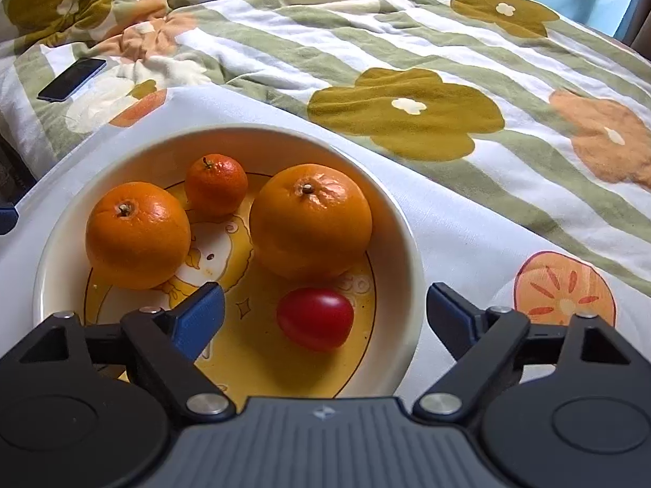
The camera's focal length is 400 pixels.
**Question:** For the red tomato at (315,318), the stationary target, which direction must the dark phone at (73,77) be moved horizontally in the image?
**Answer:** right

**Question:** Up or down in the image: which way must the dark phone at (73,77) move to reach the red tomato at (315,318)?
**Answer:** down

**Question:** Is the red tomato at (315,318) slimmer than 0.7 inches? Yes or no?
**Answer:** no

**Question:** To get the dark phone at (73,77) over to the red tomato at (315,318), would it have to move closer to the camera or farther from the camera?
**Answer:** closer

